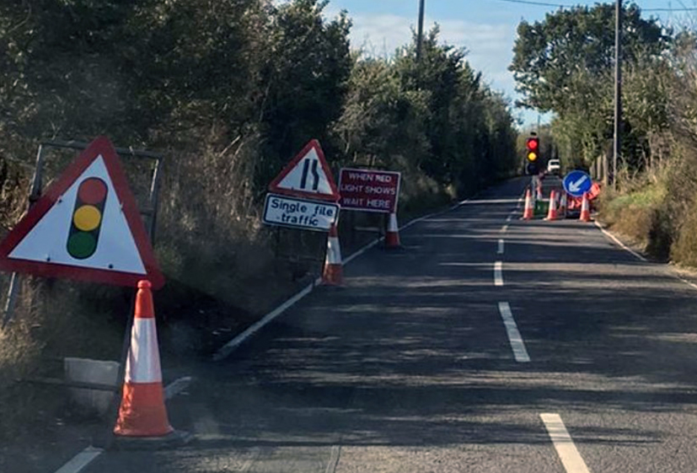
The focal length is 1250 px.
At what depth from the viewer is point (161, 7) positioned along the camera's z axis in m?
12.7

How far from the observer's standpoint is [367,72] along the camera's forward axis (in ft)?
133

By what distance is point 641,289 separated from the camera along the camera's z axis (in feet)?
59.1

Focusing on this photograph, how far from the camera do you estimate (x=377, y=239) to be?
27828 millimetres

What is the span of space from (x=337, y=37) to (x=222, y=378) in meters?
17.3

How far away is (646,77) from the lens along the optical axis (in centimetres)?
4197

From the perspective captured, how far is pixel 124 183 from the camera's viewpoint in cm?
838

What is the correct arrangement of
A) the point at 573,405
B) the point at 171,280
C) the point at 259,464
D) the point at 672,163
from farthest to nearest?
the point at 672,163
the point at 171,280
the point at 573,405
the point at 259,464

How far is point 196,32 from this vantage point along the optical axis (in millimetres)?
13914

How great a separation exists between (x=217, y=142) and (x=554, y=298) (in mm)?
6512

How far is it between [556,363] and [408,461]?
4.00 m

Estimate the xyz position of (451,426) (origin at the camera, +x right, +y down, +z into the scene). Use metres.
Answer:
(0.71, 1.32, 8.64)

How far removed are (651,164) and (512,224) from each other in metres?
4.32

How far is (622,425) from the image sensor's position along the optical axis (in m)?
8.71

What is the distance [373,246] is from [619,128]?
17.9 metres

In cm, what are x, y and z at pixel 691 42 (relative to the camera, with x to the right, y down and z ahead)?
(687, -388, 2494)

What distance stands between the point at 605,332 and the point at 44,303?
618cm

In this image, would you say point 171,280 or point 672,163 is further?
point 672,163

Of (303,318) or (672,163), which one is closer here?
(303,318)

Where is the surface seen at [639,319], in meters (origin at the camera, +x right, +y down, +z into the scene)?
(3.41, 0.98, 14.61)

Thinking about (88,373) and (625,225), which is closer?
(88,373)

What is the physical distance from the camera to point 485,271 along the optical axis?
2052 centimetres

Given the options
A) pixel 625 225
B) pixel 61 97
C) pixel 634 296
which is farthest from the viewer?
pixel 625 225
